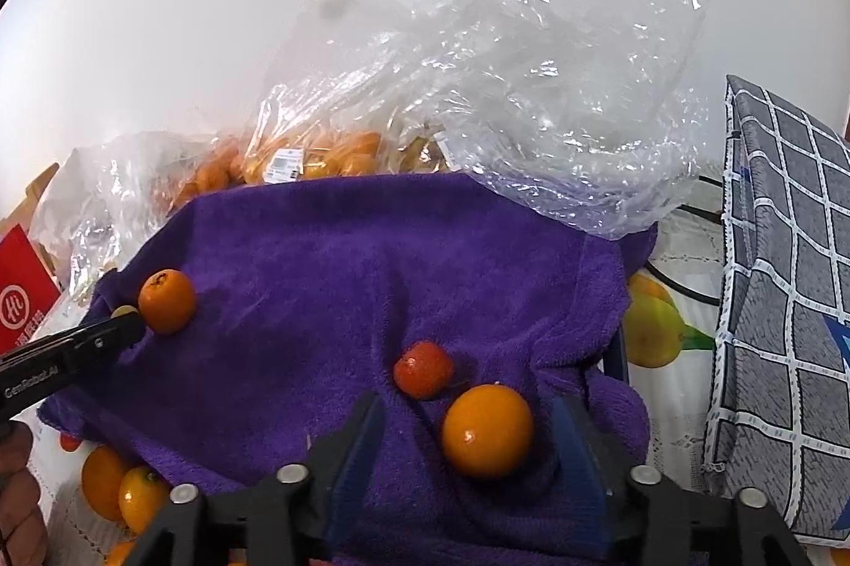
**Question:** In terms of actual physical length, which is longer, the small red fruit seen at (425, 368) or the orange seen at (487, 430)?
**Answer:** the orange

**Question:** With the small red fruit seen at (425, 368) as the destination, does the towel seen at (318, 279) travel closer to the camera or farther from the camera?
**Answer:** closer

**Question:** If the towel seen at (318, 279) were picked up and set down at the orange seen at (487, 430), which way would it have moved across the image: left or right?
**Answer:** right

